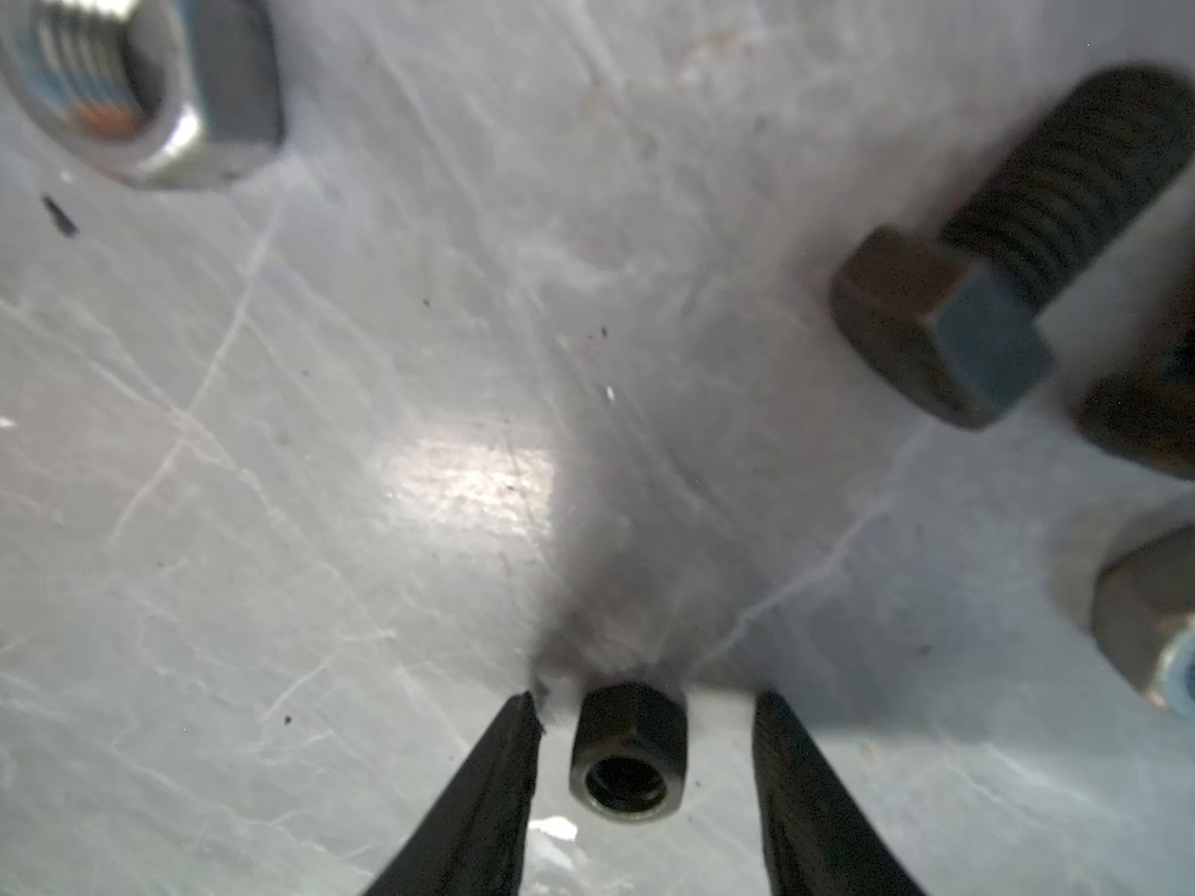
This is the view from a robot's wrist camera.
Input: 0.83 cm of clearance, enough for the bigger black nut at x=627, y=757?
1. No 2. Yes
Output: 1
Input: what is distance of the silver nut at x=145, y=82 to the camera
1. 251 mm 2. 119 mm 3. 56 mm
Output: 3
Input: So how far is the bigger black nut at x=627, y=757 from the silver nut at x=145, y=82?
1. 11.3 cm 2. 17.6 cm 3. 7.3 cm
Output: 1
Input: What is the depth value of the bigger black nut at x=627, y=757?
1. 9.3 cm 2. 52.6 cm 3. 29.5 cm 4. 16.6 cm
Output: 1
